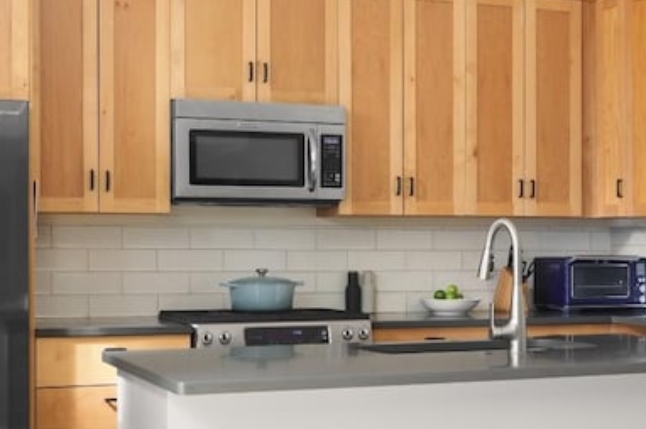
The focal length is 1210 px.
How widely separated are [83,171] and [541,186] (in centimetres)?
210

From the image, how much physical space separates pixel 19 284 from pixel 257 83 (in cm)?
140

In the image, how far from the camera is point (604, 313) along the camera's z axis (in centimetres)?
556

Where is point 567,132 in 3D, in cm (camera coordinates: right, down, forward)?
(116, -39, 569)

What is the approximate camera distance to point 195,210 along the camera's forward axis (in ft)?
17.8

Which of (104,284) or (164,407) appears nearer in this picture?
(164,407)

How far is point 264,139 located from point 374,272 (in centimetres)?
95

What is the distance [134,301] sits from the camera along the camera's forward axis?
5322 millimetres

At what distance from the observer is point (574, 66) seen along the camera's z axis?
225 inches

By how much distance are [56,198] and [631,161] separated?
99.7 inches

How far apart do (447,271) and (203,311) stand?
4.08 ft

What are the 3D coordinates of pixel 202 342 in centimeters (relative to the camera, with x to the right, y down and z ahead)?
(-47, 50, 474)

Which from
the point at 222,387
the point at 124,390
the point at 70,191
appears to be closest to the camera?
the point at 222,387

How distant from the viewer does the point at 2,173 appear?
173 inches

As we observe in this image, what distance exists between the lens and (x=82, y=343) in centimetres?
464

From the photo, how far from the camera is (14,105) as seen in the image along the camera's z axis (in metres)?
4.43

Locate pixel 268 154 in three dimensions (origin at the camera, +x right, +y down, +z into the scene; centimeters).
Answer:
(-23, -25, 516)

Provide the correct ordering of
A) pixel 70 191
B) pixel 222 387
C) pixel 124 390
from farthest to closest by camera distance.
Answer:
pixel 70 191 > pixel 124 390 > pixel 222 387

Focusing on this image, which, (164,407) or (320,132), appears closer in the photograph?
(164,407)

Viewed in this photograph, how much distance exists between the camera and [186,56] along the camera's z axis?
5.11 metres

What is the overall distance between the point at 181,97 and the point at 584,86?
195 cm

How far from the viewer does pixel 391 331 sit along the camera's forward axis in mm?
5145
